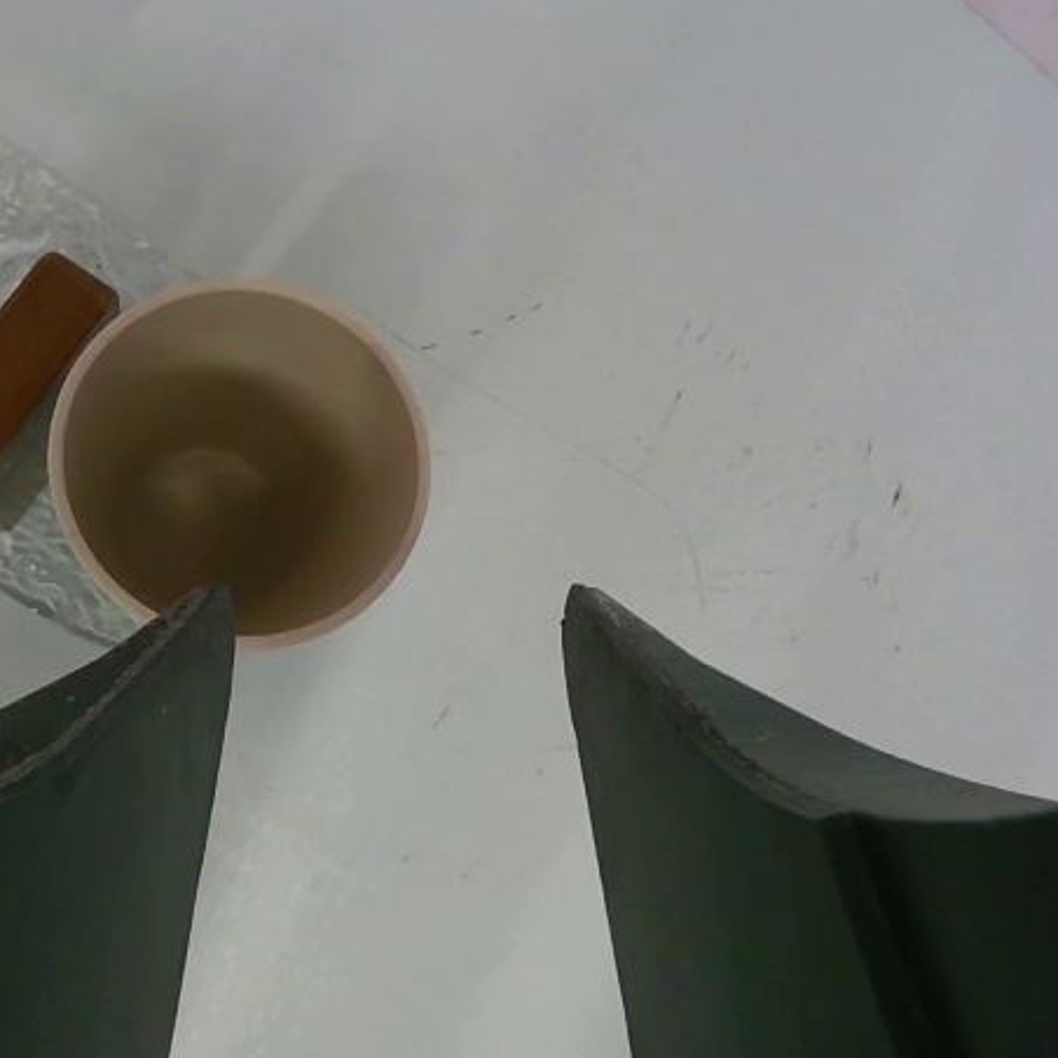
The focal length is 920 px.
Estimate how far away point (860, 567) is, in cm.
35.7
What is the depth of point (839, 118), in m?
0.39
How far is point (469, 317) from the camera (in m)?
0.33
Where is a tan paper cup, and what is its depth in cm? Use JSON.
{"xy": [239, 443], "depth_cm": 27.9}
